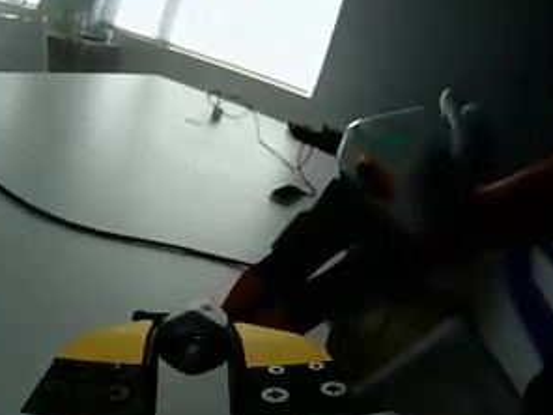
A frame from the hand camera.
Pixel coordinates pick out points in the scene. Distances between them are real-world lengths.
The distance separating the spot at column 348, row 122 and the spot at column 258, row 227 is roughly 173.5cm.
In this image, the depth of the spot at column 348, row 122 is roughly 232.9cm.
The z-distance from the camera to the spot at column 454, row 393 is 29.2cm.
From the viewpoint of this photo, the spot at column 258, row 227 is 74.9cm away.
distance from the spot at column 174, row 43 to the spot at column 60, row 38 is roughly 81.2cm
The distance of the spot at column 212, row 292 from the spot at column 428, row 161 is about 37.6cm.
